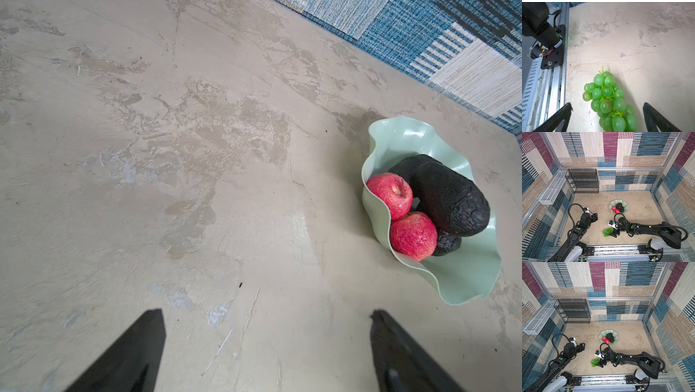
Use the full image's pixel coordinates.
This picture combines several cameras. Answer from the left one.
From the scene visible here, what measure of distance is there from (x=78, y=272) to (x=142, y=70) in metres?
0.203

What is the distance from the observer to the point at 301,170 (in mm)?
335

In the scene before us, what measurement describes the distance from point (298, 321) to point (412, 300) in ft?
0.554

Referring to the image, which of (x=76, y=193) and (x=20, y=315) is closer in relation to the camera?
(x=20, y=315)

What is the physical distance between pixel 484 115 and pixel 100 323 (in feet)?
2.975

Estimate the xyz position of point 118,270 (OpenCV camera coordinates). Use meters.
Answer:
(-0.116, 0.055, 0.222)

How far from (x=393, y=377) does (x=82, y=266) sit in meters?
0.221

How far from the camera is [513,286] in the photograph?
1.445 ft

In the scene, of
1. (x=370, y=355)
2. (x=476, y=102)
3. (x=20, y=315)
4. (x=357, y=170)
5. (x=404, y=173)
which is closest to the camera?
(x=20, y=315)

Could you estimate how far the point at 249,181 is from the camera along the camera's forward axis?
299 millimetres

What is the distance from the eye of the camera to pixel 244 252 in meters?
0.270

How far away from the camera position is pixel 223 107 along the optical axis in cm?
31.8

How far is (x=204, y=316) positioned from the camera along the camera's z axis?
0.778ft

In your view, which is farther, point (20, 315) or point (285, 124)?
point (285, 124)

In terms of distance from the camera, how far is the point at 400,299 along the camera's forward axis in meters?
0.332

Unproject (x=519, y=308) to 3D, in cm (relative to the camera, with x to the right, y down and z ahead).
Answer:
(41.6, 16.7, 42.6)

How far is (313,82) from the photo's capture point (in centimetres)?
40.6

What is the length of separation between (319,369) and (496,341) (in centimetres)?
30.1

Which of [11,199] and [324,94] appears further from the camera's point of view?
[324,94]

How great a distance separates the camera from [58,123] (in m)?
0.238

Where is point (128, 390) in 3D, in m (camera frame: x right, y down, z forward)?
(-0.037, 0.051, 0.079)

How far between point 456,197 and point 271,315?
0.794ft

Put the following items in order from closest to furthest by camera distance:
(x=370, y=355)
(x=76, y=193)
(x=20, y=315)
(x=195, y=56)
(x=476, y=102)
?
1. (x=20, y=315)
2. (x=76, y=193)
3. (x=370, y=355)
4. (x=195, y=56)
5. (x=476, y=102)
